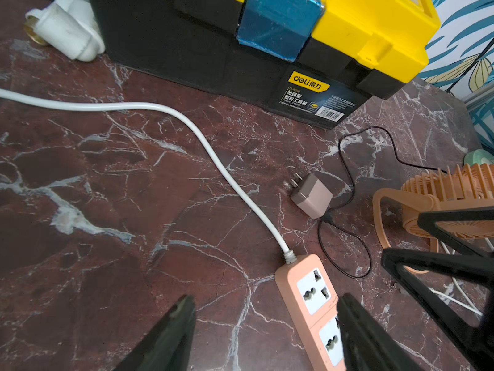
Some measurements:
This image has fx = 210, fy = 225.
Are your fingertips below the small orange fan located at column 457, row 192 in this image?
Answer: Yes.
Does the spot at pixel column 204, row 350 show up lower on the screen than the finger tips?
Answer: Yes.
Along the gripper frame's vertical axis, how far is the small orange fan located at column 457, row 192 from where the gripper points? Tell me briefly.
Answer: Move 3.6 cm down.
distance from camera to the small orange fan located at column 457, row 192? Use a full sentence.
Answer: Measured from the camera, the small orange fan located at column 457, row 192 is 25.7 cm away.
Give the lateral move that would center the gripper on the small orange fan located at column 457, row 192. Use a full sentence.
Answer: The left/right gap between the gripper fingers and the small orange fan located at column 457, row 192 measures 23.9 cm right.
